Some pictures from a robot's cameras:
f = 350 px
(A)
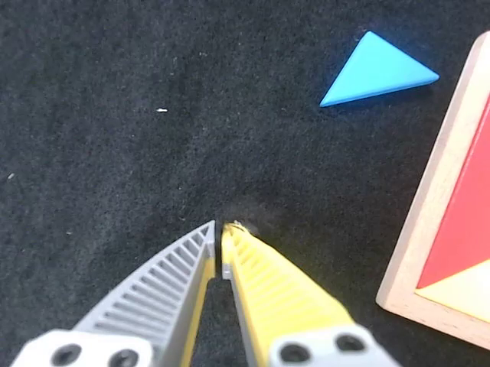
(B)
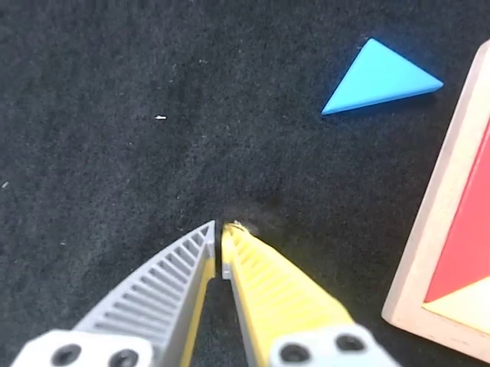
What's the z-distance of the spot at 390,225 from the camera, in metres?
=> 0.141 meters.
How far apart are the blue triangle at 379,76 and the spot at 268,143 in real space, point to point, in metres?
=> 0.050 meters.
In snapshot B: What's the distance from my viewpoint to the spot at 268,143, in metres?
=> 0.143 meters.
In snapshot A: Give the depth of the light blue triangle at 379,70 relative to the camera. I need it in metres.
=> 0.139 meters.
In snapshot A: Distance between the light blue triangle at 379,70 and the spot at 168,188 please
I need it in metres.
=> 0.098 meters.
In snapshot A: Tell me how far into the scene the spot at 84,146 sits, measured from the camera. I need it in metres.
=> 0.146 meters.
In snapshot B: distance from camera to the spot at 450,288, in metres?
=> 0.130 meters.
